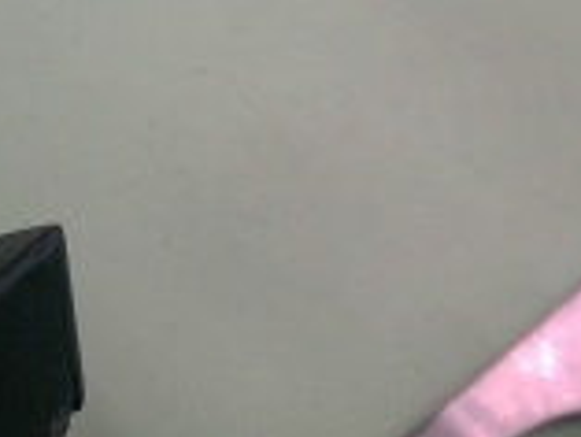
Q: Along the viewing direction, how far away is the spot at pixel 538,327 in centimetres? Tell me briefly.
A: I'd estimate 13.9 centimetres.
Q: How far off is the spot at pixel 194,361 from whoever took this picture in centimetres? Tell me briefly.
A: It's 15.1 centimetres away.
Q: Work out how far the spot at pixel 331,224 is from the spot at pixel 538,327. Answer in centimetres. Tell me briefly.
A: It comes to 4.4 centimetres.
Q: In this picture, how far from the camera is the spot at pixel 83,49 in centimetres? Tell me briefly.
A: Estimated at 17.9 centimetres.
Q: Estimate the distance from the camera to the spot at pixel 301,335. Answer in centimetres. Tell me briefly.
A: Somewhere near 14.9 centimetres.
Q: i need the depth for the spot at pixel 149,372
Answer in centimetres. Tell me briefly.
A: The depth is 15.1 centimetres.
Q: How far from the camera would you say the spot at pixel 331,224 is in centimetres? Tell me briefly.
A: The depth is 15.6 centimetres.
